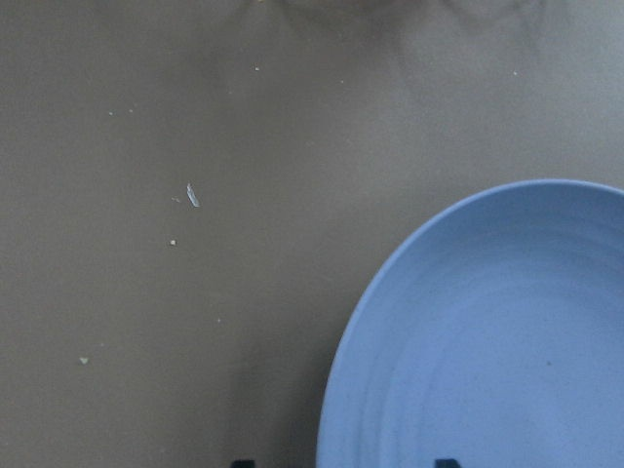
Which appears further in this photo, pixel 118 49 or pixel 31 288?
pixel 118 49

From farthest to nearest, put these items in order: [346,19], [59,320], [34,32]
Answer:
[346,19], [34,32], [59,320]

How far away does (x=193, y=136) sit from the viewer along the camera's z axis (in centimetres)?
19.7

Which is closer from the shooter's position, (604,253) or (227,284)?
(227,284)

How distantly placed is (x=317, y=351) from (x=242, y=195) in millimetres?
72

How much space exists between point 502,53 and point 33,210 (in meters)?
0.242

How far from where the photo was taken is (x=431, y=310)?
0.604 feet

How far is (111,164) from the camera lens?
0.186 m

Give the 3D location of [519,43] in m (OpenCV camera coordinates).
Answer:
(0.116, -0.108, 0.253)

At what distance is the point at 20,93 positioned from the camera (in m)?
0.188

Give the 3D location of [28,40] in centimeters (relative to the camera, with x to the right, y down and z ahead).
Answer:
(-12.3, -8.5, 19.5)

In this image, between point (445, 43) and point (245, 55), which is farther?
point (445, 43)

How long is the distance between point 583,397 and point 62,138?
9.56 inches

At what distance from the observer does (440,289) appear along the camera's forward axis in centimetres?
18.6

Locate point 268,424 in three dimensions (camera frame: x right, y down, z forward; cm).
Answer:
(-1.6, 7.0, 16.9)

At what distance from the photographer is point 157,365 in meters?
0.167

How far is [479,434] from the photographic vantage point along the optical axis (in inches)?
7.03

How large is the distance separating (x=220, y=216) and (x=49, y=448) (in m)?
0.101

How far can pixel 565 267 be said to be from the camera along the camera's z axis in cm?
20.5

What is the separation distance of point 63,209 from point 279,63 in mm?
116

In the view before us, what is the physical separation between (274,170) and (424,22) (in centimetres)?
12.3

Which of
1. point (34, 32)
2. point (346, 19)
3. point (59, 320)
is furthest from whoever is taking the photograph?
point (346, 19)

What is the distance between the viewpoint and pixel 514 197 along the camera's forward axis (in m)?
0.188
